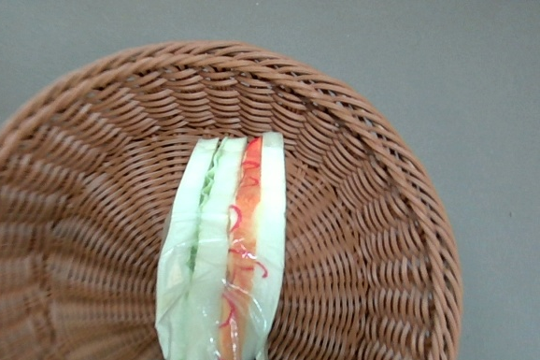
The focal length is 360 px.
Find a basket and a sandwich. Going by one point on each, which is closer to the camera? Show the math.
Basket: pixel (362, 215), depth ≈ 23.0 cm
Sandwich: pixel (222, 291), depth ≈ 14.1 cm
Comparison: 14.1 < 23.0
Answer: sandwich
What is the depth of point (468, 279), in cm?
25.2
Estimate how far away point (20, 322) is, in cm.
23.6
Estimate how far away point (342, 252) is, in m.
0.237
